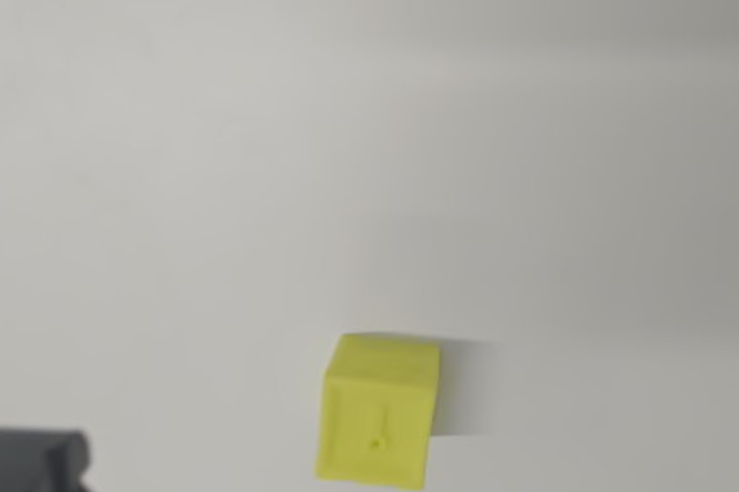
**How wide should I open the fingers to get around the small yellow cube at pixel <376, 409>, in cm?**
That'd be about 5.5 cm.

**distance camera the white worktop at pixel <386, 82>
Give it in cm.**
41.6 cm.

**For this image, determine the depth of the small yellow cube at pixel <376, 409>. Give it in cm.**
About 40.7 cm.

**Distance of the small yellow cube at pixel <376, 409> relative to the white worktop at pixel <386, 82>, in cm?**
About 15.9 cm.

